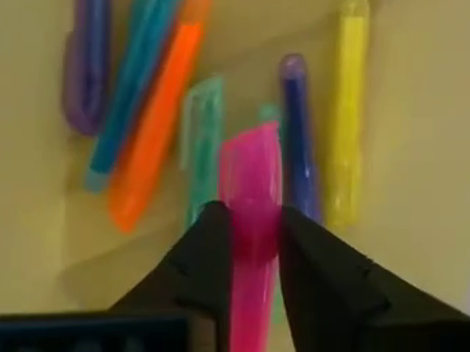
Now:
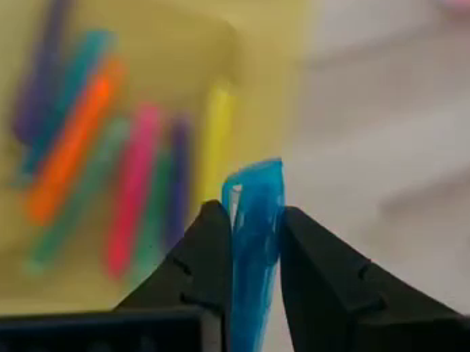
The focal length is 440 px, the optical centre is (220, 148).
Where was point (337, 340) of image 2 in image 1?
on the gripper
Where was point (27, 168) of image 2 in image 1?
[97, 163]
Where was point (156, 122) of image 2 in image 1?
[265, 75]
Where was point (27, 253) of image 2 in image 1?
[119, 262]
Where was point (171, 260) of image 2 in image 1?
on the gripper
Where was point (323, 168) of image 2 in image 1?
out of view
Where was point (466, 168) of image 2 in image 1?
out of view
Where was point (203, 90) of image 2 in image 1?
[332, 16]
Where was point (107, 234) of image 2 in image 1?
hidden
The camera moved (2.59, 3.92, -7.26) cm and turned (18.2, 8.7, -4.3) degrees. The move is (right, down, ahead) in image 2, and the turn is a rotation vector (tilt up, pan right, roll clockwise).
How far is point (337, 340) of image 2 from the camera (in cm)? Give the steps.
Same point in image 1: it moves with the camera, so can't triangulate
Estimated depth: about 6.7 cm
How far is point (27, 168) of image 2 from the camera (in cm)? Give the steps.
Same point in image 1: (97, 163)
Lens distortion: small
Without the rotation = (97, 163) rotated by (-18.2, -8.7, 4.3) degrees = (4, 301)
Shift in y = 301 - 168 = 133 px
Pixels from centre = 301 - 148 = 153 px
Depth = (focal length * move down - pixels from centre * move ahead) / shift = (440 * 3.92 - 153 * (-7.26)) / 133 = (1724.8 - (-1110.78)) / 133 = 2835.58 / 133 = 21.3 cm
